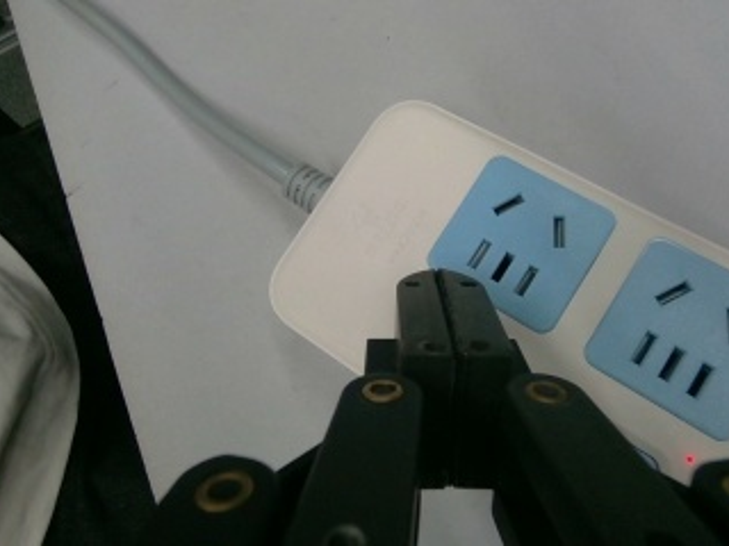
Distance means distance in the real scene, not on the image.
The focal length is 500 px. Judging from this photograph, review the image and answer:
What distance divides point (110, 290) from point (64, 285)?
0.17 m

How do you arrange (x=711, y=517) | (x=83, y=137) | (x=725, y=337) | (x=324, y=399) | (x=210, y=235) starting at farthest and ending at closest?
(x=83, y=137) → (x=210, y=235) → (x=324, y=399) → (x=725, y=337) → (x=711, y=517)

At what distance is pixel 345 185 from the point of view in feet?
0.43

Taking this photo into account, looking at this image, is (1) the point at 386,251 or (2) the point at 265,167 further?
(2) the point at 265,167

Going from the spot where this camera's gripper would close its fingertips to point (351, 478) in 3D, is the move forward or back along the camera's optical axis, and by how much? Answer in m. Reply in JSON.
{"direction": "back", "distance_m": 0.058}

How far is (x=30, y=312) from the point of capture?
0.28m

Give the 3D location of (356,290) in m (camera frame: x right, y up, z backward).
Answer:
(-0.002, -0.004, -0.125)

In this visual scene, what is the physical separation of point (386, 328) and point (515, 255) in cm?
3.6

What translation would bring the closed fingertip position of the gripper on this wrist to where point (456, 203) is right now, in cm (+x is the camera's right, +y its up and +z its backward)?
(1.0, 2.4, -1.2)

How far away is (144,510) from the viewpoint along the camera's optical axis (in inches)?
10.33

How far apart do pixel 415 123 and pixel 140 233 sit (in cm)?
10.7

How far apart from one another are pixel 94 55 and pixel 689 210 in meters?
0.22

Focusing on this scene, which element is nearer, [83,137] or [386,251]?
[386,251]

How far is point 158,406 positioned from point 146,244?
56mm

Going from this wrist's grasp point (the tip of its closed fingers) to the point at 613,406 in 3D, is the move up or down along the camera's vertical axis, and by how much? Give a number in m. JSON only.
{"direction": "down", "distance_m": 0.023}

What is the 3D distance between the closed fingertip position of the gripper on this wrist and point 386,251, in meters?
0.02

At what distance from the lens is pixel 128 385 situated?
6.54 inches

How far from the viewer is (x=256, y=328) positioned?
160mm

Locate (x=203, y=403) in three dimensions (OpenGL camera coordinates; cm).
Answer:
(-5.1, -4.2, -15.9)

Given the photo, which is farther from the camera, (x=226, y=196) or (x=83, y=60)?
(x=83, y=60)

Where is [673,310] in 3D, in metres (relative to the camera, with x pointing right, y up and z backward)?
(0.069, -0.008, -0.107)

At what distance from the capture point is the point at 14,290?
29.2 cm

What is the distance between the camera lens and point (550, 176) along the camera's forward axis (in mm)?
121

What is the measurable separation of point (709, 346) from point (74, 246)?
34.3 cm

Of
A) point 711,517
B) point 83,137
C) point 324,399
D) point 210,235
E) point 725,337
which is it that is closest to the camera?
point 711,517

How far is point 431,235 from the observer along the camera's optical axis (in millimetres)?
124

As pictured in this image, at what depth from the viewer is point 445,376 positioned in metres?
0.07
